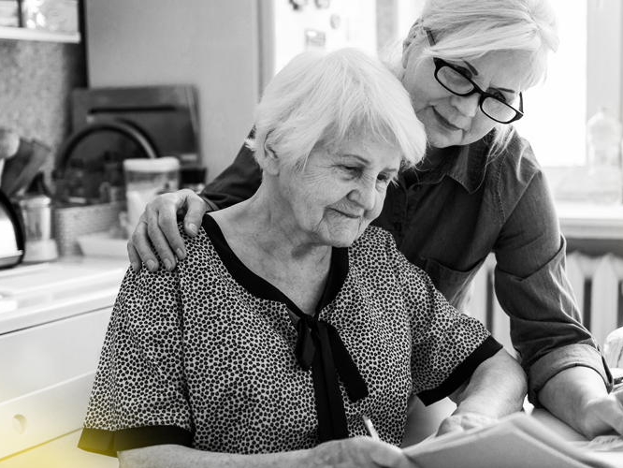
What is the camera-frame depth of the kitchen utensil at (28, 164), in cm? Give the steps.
Opposite edges: (41, 141), (5, 194)
Actual size across the view ≈ 21.3 cm
Apparent size = √((41 − 5)² + (194 − 141)²) = 64 px
Focal length ≈ 830 px
Depth = focal length × actual size ÷ apparent size = 830 × 21.3 ÷ 64 = 276.2 cm
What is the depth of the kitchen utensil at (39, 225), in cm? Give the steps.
Opposite edges: (35, 195), (42, 262)
Actual size across the view ≈ 21.0 cm
Apparent size = √((42 − 35)² + (262 − 195)²) = 67 px
Depth = focal length × actual size ÷ apparent size = 830 × 21.0 ÷ 67 = 260.1 cm
